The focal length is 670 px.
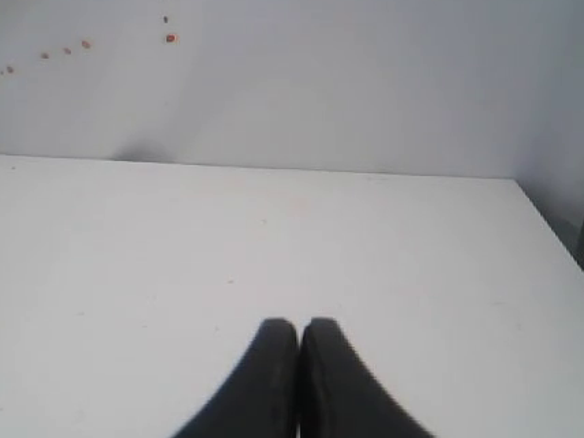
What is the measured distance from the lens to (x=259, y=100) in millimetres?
704

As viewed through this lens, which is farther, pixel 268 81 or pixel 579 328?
pixel 268 81

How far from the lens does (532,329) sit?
49.1 centimetres

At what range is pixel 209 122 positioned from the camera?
0.717m

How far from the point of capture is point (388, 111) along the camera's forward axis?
70.7cm

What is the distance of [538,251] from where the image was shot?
60.0cm

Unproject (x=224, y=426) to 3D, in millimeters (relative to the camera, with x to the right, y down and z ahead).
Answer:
(-8, 24, 80)

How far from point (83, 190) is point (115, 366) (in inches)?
11.01

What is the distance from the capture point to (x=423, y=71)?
68.5cm

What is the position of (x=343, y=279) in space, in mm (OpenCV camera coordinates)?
(41, 48, 542)

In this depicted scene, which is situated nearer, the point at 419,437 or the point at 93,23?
the point at 419,437

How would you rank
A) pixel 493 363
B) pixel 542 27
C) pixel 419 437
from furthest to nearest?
pixel 542 27
pixel 493 363
pixel 419 437

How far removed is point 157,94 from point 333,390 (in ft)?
2.131

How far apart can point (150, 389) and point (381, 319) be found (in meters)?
0.174

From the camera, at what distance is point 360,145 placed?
0.727 metres

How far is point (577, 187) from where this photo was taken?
0.741 metres

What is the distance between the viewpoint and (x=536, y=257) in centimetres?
58.9

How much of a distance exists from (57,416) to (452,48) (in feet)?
1.631

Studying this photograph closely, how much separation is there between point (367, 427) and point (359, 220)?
1.845 feet

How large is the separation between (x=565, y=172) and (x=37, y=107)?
56.9 centimetres

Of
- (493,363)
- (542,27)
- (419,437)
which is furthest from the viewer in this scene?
(542,27)

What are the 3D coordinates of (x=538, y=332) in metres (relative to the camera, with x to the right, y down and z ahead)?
(0.177, 0.081, 0.488)

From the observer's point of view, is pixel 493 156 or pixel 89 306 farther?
pixel 493 156
